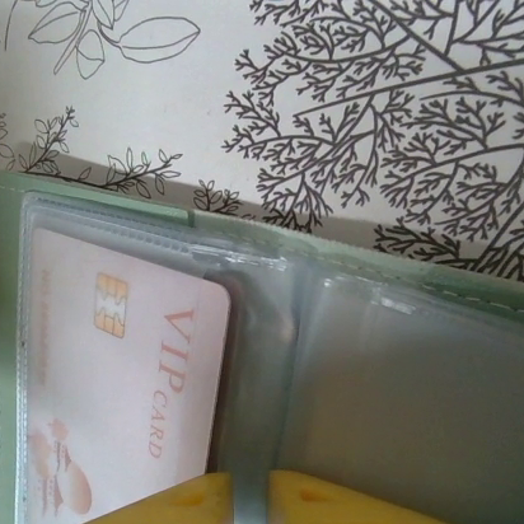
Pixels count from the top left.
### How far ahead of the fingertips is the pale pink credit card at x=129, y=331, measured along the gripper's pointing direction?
0.024m

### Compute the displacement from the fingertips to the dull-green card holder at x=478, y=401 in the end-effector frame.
Right by 0.033m, up by 0.028m and back by 0.010m

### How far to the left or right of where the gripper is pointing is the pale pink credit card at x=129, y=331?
Left by 0.026m

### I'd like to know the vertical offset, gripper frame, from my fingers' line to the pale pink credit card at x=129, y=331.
Up by 0.022m

